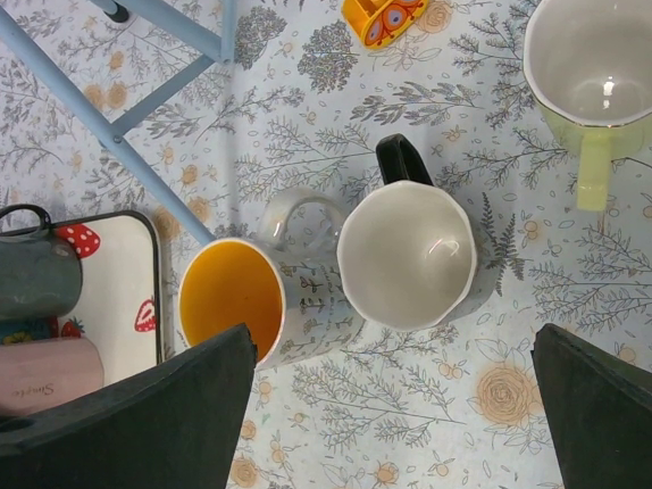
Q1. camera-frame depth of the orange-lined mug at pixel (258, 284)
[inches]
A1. Its depth is about 15.0 inches.

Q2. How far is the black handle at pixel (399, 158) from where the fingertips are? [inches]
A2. Close to 6.5 inches.

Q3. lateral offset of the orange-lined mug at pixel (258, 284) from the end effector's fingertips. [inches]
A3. For the orange-lined mug at pixel (258, 284): 4.2 inches left.

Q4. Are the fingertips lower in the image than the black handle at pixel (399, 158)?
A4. Yes.

